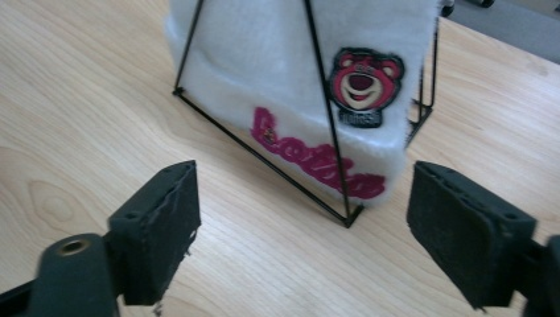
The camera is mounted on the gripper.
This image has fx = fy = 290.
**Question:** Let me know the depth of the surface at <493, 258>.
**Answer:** Approximately 63 millimetres.

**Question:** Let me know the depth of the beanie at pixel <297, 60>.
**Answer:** Approximately 158 millimetres.

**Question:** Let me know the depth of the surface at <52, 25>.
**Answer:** Approximately 301 millimetres.

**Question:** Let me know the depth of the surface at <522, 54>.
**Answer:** Approximately 360 millimetres.

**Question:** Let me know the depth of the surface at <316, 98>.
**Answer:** Approximately 165 millimetres.

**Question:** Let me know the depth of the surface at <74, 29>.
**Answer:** Approximately 302 millimetres.

